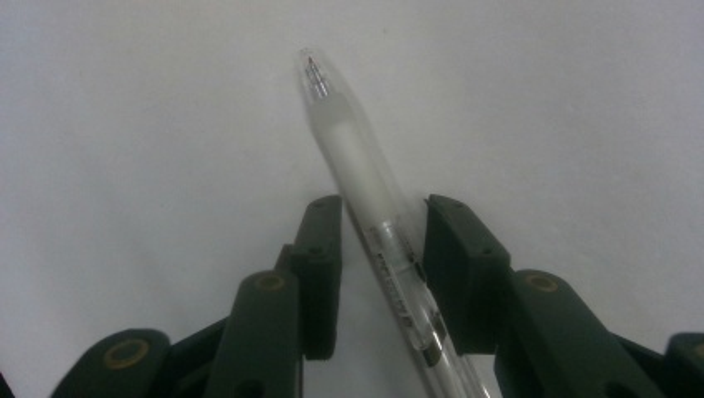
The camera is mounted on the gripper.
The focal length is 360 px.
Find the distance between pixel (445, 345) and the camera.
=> 3.6 inches.
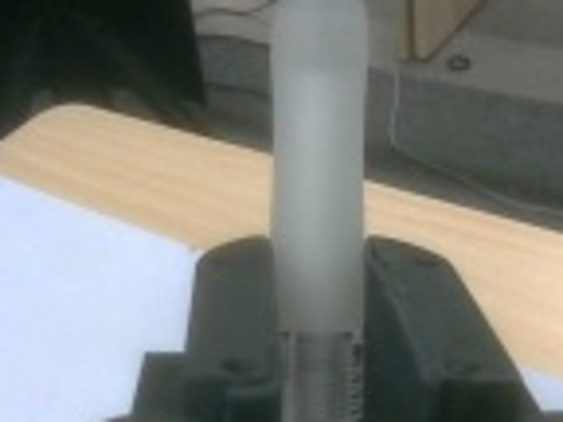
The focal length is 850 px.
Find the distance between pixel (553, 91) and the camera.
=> 63.5 inches.
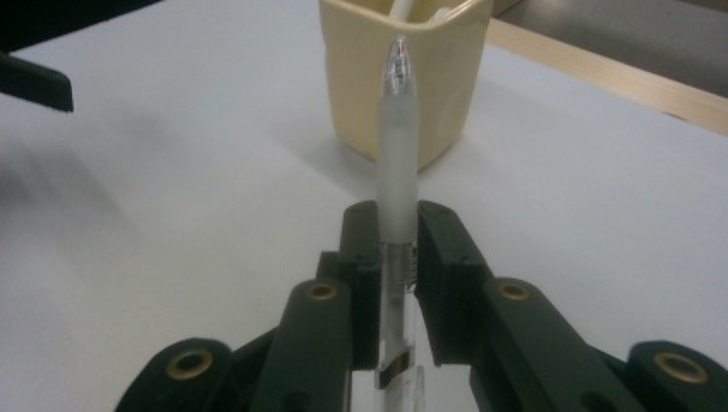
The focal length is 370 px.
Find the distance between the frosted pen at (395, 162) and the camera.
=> 3.4 inches.
